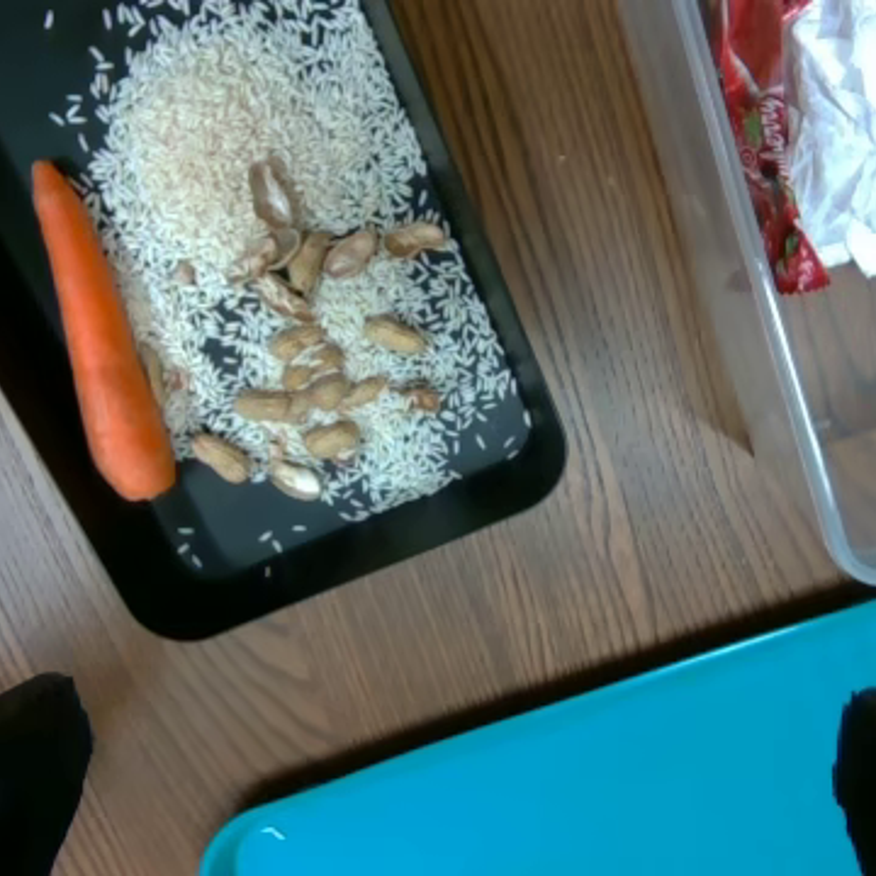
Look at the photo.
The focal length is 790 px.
Pushing a blind up over this picture from the bottom, which disappears first: the carrot or the red wrapper?
Answer: the carrot
If a wiper moved leftward across the whole photo, which would it pass later, the red wrapper or the rice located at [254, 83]?
Answer: the rice
If a sheet slid horizontally across the camera's lens and covered the red wrapper before the rice, which side did it come in from, right or left?
Answer: right
Pulling the carrot to centre it in the picture: is the leading edge its left or right side?
Answer: right
If the frame stays fixed, which way must the picture move to put the carrot in the centre, right or left?
Answer: right
